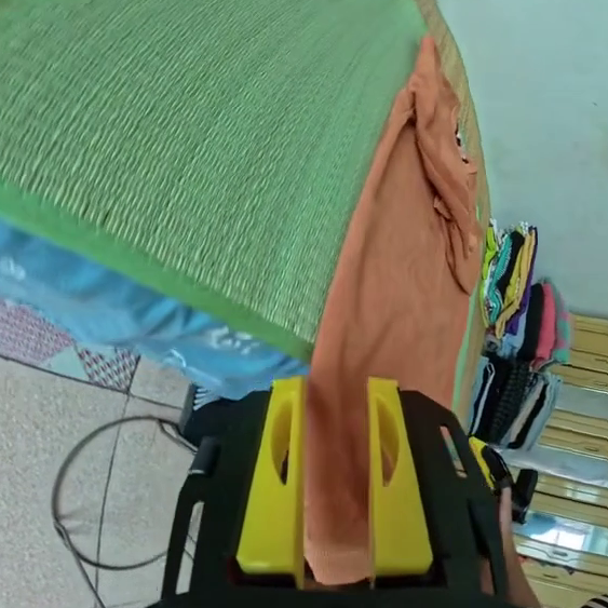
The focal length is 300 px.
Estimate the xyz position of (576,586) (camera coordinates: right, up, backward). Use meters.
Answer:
(1.895, -1.774, -0.890)

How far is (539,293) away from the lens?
5.322 feet

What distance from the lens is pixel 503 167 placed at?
126.2cm

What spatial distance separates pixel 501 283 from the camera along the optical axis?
1.31 m

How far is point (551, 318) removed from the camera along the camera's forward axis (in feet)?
5.09

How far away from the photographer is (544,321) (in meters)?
1.56

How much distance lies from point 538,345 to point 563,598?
185.9 centimetres

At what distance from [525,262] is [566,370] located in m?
1.17

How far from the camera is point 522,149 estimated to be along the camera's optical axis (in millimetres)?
1122

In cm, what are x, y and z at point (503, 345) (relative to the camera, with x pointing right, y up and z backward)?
(117.4, -18.0, -156.3)

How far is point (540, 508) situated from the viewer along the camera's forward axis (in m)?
1.36

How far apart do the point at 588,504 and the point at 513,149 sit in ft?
7.45

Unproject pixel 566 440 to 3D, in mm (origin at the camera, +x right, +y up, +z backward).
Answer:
(1859, -826, -1492)

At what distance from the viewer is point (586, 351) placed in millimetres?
1687

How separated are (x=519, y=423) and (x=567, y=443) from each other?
2.291 feet

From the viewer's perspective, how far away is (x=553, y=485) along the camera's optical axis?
4.558ft
